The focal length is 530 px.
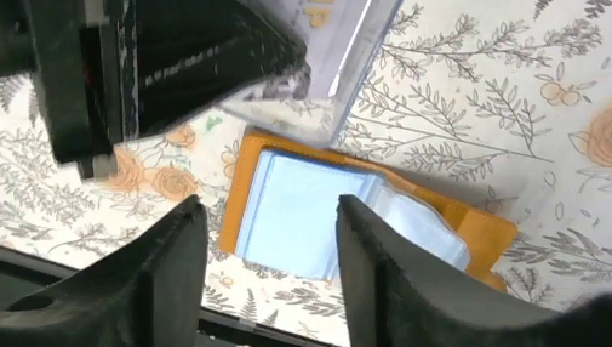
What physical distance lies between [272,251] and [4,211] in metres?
0.20

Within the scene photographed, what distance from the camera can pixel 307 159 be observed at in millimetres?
294

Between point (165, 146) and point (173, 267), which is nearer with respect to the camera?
point (173, 267)

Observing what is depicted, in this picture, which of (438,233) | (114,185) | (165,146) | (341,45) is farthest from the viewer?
(114,185)

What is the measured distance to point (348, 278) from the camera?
5.53 inches

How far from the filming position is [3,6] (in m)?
0.12

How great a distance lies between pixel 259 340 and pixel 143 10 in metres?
0.33

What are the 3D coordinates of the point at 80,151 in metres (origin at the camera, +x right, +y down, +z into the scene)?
(-0.062, -0.006, 0.141)

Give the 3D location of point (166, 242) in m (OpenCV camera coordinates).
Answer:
(-0.029, 0.014, 0.106)

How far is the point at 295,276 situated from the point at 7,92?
0.22m

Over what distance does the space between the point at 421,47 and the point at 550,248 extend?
153 millimetres

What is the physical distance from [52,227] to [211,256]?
0.392 feet

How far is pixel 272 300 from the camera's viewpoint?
0.39 m

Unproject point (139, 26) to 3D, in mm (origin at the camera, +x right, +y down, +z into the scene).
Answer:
(-50, -44, 151)

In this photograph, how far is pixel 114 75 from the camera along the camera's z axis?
142 mm

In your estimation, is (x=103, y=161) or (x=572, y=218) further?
(x=572, y=218)

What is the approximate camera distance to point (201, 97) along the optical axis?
183 mm

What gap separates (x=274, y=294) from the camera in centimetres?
38.2

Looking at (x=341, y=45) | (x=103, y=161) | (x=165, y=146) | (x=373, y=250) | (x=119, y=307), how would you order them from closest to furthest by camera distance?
(x=119, y=307)
(x=373, y=250)
(x=103, y=161)
(x=341, y=45)
(x=165, y=146)

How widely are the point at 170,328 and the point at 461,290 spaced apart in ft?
0.18

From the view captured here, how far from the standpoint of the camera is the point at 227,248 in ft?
1.16

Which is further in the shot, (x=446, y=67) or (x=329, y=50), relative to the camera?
(x=446, y=67)

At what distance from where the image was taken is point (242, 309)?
1.313 feet
